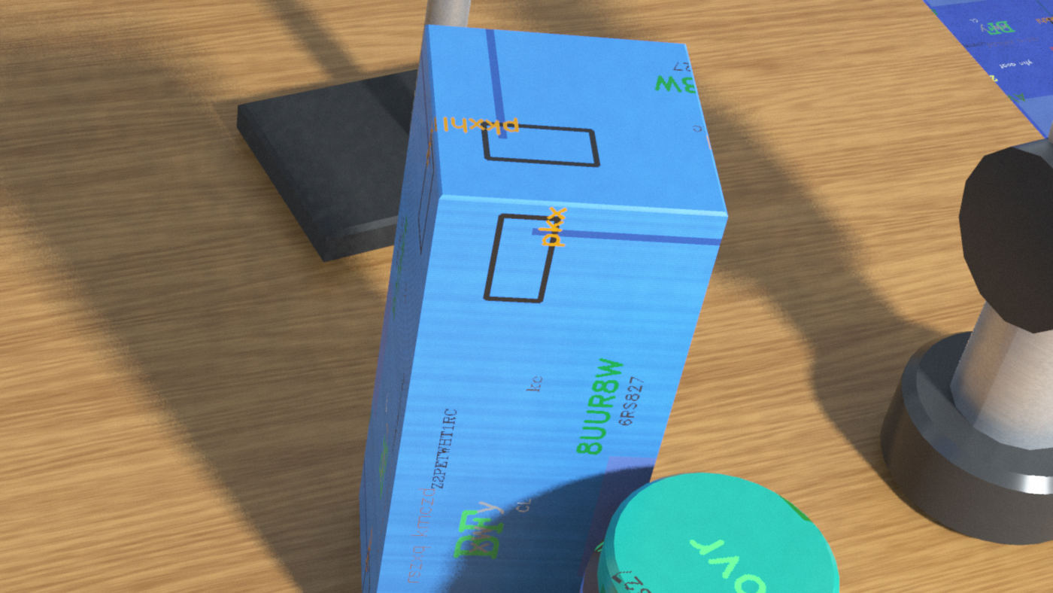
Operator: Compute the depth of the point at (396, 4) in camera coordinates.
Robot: Roughly 84.0 cm
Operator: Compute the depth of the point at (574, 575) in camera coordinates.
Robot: Roughly 55.5 cm
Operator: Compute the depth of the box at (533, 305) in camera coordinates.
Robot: Roughly 47.8 cm
